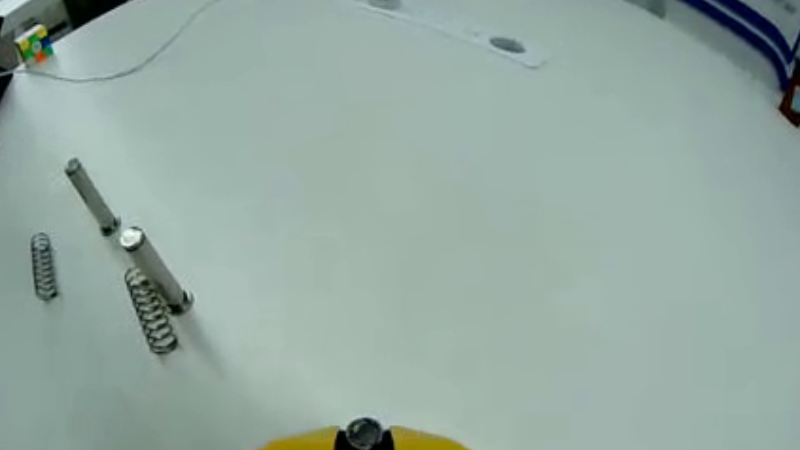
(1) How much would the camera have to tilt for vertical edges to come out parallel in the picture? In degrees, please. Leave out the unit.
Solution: 50
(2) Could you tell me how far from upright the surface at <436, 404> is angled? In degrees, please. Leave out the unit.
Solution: 90
